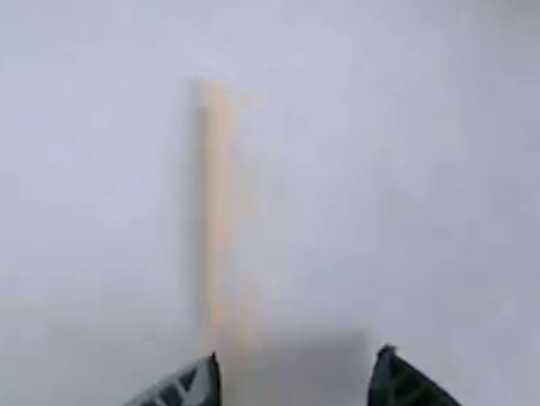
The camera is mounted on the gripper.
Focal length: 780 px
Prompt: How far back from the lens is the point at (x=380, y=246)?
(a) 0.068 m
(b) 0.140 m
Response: b

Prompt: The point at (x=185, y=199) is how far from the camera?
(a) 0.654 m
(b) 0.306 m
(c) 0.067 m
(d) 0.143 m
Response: d

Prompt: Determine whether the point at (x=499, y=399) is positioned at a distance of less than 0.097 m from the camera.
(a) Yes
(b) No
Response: b

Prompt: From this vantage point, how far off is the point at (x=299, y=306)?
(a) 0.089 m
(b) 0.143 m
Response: b

